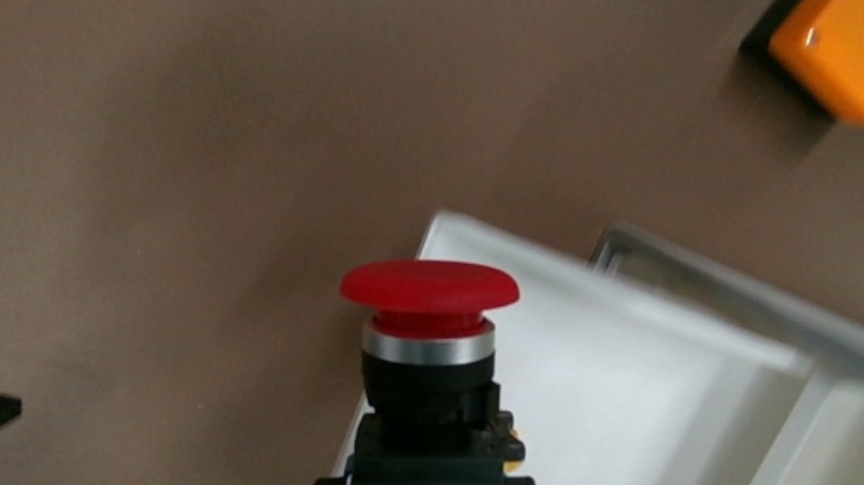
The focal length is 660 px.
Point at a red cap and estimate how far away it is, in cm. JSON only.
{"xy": [423, 298], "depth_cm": 13.2}
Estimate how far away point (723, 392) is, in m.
0.308
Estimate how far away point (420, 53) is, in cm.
38.8
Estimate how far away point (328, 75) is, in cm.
38.4
